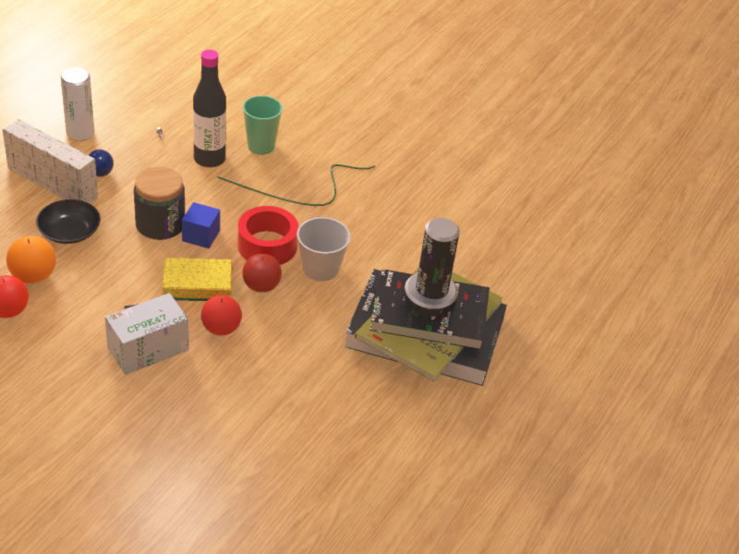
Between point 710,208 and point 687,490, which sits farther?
point 710,208

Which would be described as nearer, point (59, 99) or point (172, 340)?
point (172, 340)

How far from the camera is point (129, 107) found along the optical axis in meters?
2.422

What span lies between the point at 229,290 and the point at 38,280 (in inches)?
12.28

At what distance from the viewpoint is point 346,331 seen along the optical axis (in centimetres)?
199.9

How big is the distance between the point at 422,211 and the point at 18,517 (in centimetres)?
92.0

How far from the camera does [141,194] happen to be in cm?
209.9

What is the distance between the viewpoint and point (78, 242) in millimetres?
2121

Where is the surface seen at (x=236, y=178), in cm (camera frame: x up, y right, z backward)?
(18.2, -24.5, -229.9)

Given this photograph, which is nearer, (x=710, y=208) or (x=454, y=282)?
(x=454, y=282)

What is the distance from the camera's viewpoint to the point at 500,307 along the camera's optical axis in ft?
6.786

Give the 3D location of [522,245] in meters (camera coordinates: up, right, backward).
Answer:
(0.057, 0.275, -2.238)

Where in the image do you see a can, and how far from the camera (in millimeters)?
(437, 258), 1901 millimeters

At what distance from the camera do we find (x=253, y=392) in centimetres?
193.6

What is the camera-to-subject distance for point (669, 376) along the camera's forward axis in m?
2.040

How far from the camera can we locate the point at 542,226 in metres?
2.279

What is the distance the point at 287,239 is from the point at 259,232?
0.096 m

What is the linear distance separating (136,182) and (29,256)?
22.3 cm
